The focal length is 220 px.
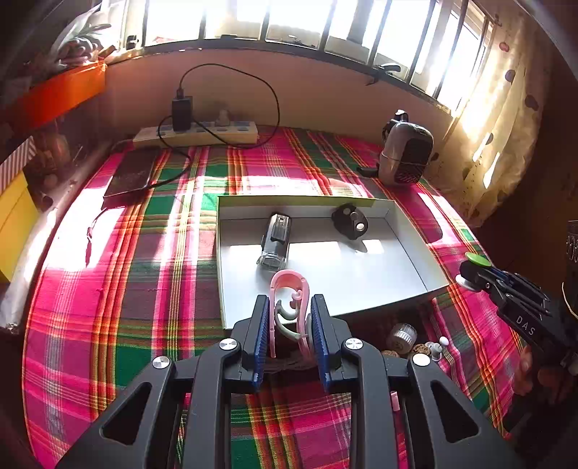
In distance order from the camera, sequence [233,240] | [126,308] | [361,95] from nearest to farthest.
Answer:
[126,308] < [233,240] < [361,95]

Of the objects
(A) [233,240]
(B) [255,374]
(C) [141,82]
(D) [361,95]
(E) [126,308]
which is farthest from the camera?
(D) [361,95]

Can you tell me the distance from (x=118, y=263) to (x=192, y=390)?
0.209 meters

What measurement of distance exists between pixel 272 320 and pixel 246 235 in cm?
15.1

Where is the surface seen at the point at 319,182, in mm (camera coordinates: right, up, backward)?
(49, 102, -351)

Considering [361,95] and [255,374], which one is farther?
[361,95]

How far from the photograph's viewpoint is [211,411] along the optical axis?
0.044m

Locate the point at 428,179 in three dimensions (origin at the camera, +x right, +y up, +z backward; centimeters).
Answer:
(54.6, 26.0, -72.2)

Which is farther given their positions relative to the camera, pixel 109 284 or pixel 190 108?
pixel 190 108

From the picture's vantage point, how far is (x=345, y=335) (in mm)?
83

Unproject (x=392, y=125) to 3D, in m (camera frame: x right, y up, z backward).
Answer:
(0.195, 0.228, -0.346)

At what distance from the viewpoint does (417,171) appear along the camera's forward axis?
1.248 feet

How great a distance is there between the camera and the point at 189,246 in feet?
0.729

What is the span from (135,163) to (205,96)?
24.3 centimetres

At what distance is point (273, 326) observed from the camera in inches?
4.17

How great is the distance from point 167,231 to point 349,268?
0.213m

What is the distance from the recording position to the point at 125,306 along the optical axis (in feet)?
0.532

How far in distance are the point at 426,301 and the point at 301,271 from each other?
0.157 m

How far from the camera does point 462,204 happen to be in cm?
69.0

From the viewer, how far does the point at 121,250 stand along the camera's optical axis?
0.199m

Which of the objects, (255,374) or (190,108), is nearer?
(255,374)

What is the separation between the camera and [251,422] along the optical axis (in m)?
0.127

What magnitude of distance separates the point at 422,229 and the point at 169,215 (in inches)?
15.16
